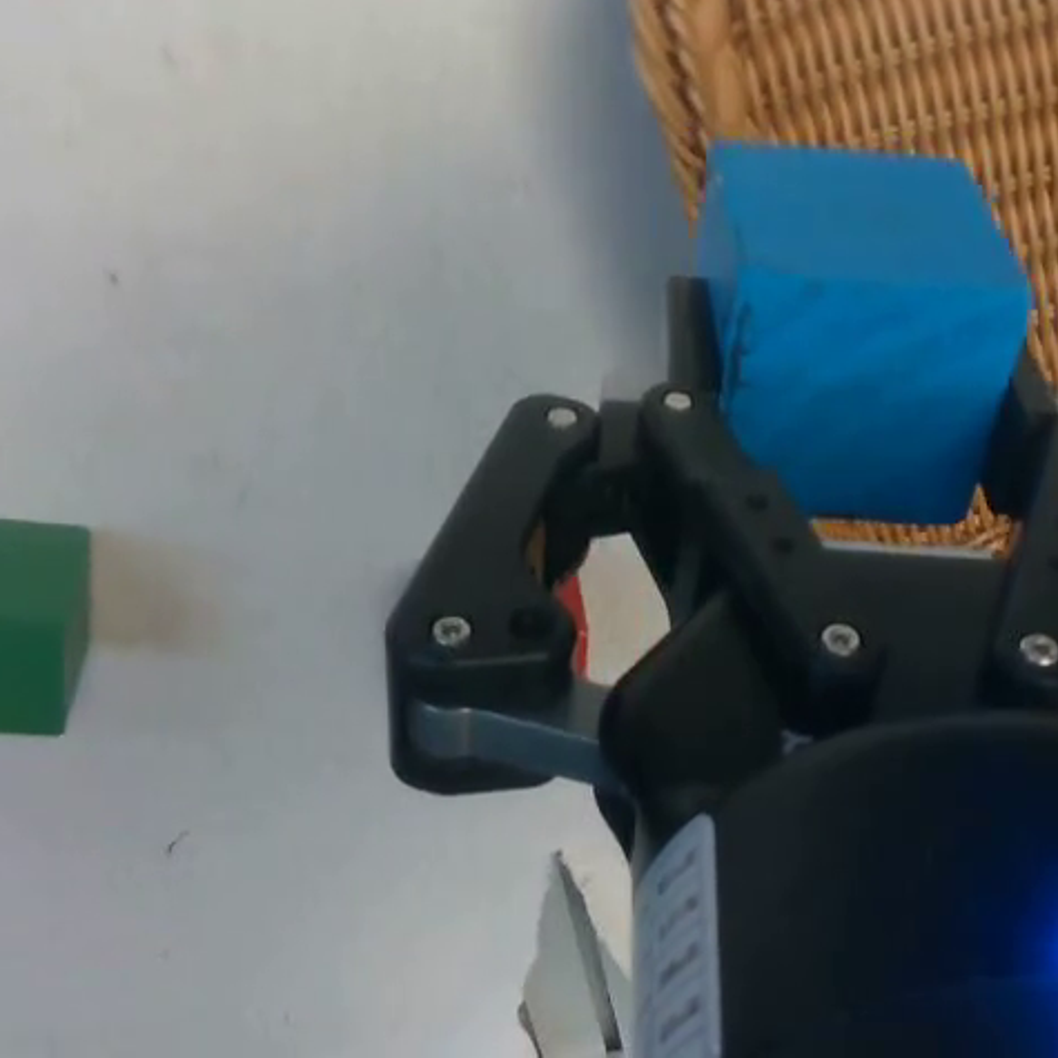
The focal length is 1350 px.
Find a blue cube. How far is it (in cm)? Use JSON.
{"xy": [872, 290], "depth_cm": 18.4}
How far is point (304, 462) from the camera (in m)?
0.46
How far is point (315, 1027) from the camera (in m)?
0.64
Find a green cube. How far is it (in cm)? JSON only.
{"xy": [25, 573], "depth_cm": 43.1}
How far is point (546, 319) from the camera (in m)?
0.44
